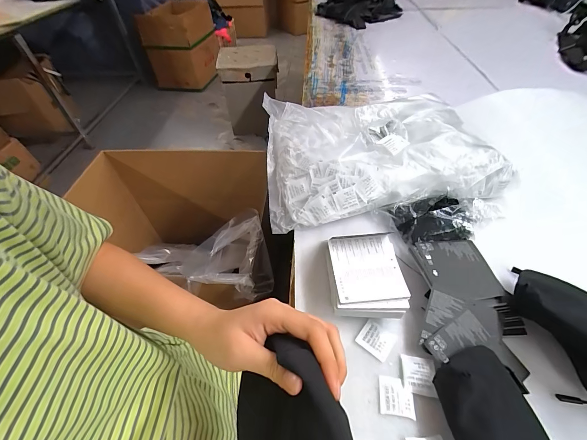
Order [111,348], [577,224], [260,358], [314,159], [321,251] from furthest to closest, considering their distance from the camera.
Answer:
1. [577,224]
2. [314,159]
3. [321,251]
4. [111,348]
5. [260,358]

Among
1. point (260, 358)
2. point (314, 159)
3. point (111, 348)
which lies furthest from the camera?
point (314, 159)

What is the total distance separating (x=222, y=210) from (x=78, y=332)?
954 mm

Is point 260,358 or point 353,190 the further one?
point 353,190

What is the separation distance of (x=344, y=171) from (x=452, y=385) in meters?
0.342

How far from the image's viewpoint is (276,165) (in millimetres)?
589

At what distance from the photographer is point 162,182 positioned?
108.6 cm

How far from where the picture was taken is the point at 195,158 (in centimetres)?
100.6

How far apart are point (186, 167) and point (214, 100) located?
1787mm

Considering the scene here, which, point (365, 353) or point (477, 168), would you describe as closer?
point (365, 353)

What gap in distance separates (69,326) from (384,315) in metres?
0.328

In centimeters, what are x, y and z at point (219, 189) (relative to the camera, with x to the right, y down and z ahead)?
(-29.1, -12.2, 108.8)

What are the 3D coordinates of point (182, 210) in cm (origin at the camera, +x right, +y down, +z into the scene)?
(-47.2, -3.9, 117.7)

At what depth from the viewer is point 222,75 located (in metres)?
1.801

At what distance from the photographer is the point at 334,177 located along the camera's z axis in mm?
492

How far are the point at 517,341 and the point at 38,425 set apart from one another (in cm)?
49.8

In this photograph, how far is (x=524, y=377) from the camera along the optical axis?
342 mm

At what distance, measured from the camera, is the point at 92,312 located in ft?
0.740

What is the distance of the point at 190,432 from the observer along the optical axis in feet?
0.869

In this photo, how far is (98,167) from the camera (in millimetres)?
1025

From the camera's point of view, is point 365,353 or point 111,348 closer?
point 111,348

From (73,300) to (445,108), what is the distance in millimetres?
799

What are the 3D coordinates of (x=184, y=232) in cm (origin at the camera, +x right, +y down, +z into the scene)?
(-49.1, 5.8, 124.9)
